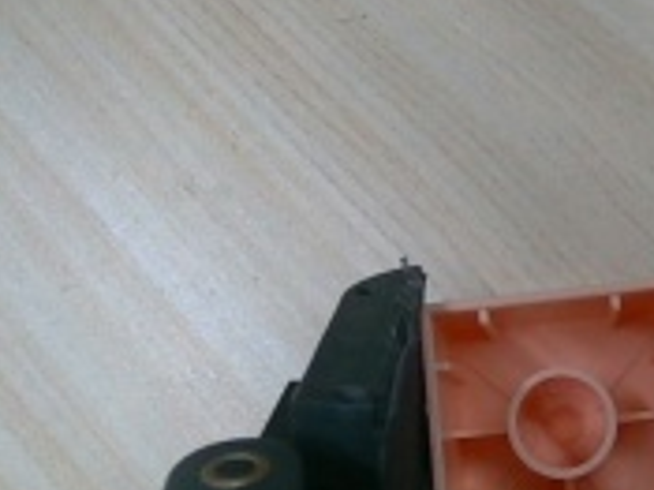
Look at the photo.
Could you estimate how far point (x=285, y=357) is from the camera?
0.130 metres
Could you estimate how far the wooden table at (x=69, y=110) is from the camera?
0.153 metres
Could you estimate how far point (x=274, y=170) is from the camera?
0.139 metres
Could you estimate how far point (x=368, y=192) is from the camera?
0.133 metres
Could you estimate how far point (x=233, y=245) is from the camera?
0.138 metres
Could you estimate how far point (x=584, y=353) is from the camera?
0.082 metres
